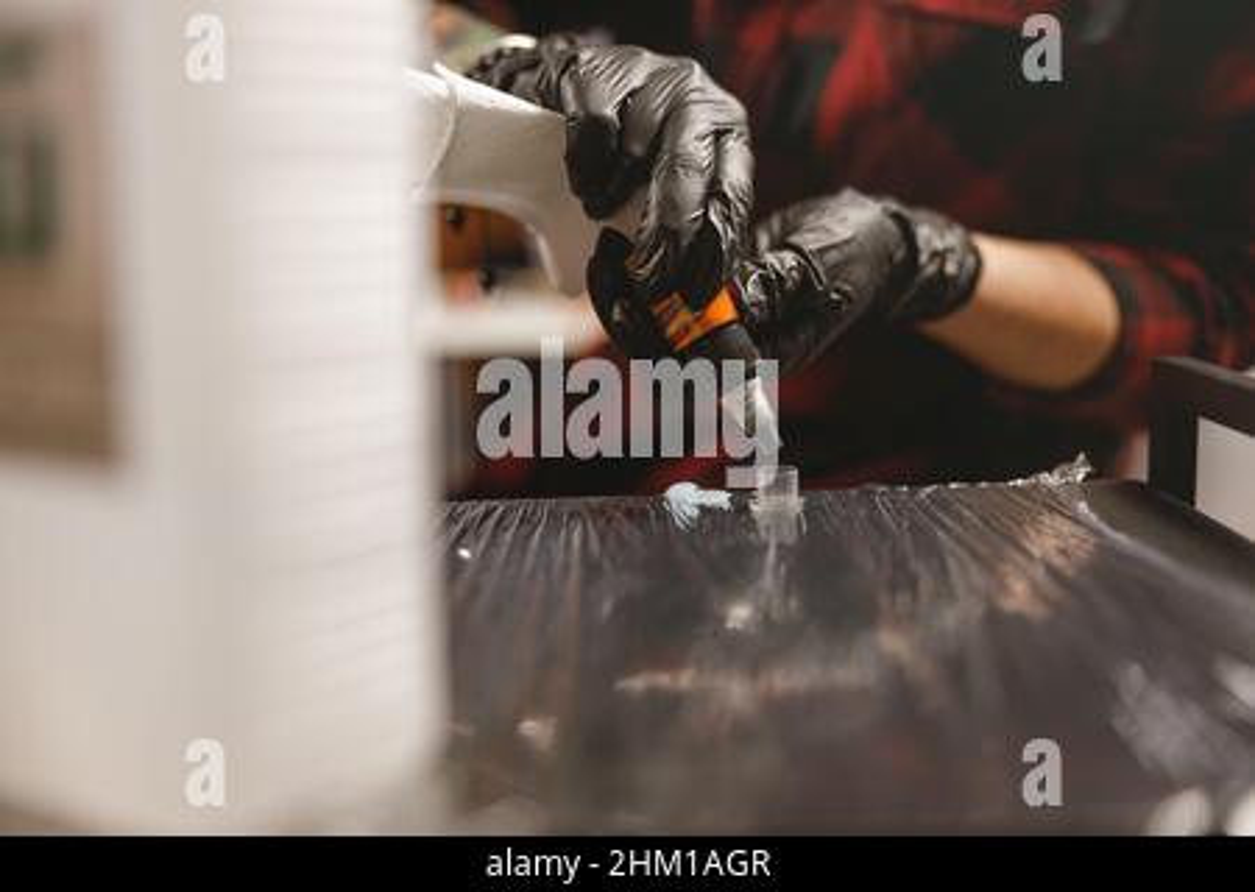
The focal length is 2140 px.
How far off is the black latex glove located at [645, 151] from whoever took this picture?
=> I'd say 76.7 centimetres.
